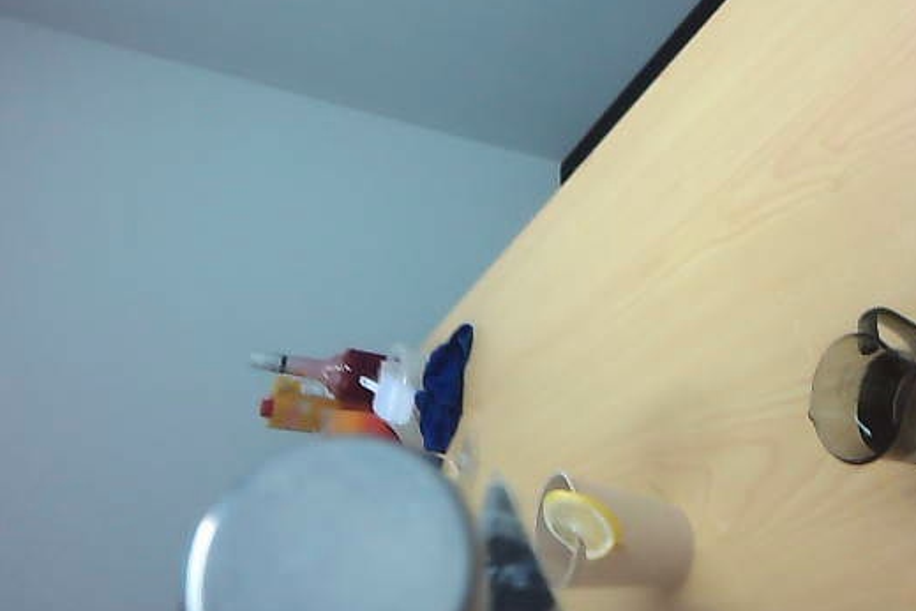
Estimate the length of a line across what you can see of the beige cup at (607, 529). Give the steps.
Real size ≈ 10.9 cm
Opposite edges: (535, 529), (690, 531)
Size in the image = √((690 − 535)² + (531 − 529)²) = 155 px
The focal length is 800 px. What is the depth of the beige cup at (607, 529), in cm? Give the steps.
Depth = focal length × real size ÷ size in the image = 800 × 10.9 ÷ 155 = 56.3 cm
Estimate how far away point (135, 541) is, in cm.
204.8
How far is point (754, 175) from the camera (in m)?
0.594
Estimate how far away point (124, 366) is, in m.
2.231
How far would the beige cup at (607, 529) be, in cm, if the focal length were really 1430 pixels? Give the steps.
Depth = focal length × real size ÷ size in the image = 1430 × 10.9 ÷ 155 = 100.6 cm
